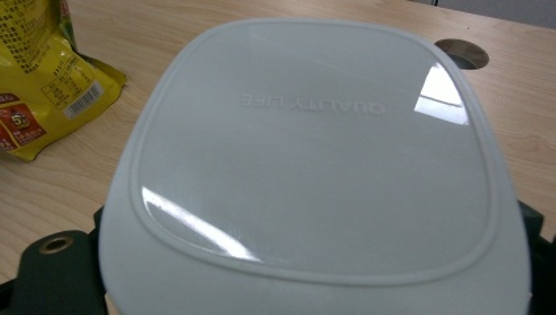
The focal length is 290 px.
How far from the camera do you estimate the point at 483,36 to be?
0.931 ft

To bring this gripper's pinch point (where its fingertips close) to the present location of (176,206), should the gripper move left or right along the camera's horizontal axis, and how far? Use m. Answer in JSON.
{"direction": "left", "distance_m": 0.035}

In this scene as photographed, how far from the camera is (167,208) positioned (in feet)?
0.237

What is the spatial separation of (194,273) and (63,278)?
0.083 feet

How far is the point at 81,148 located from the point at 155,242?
179 millimetres

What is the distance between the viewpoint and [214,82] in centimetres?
10.0

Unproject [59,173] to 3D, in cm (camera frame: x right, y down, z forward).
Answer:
(-14.8, 1.1, 19.2)

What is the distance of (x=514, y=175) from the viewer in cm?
18.6

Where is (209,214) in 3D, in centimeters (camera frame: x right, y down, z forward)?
(-1.7, 1.4, 7.2)

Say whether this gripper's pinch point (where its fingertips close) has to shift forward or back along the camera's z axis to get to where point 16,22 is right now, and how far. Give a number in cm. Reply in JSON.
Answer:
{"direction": "forward", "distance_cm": 4.1}

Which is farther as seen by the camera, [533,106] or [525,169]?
[533,106]

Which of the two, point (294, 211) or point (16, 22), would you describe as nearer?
point (294, 211)

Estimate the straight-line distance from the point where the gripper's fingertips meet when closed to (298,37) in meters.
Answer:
0.058

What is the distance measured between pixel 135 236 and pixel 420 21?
0.341 metres

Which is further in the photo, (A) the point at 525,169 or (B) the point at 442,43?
(B) the point at 442,43

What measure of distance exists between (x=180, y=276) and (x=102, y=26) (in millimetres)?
336

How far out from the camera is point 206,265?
6.5 cm

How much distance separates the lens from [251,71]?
10.5cm

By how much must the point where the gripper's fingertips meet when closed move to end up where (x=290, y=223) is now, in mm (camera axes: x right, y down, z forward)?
(-6, 10, -41)

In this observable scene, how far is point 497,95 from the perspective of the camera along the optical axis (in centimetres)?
23.2

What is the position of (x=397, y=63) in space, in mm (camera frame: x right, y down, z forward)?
(45, -35, 106)

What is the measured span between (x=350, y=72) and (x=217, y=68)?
1.93 inches

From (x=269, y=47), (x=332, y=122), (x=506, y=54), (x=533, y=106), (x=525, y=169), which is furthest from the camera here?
(x=506, y=54)

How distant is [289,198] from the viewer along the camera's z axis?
0.248 ft

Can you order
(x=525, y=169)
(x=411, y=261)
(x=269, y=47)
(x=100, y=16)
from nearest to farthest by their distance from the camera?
(x=411, y=261) → (x=269, y=47) → (x=525, y=169) → (x=100, y=16)

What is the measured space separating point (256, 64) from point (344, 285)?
0.266 ft

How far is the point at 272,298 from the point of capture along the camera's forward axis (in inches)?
2.42
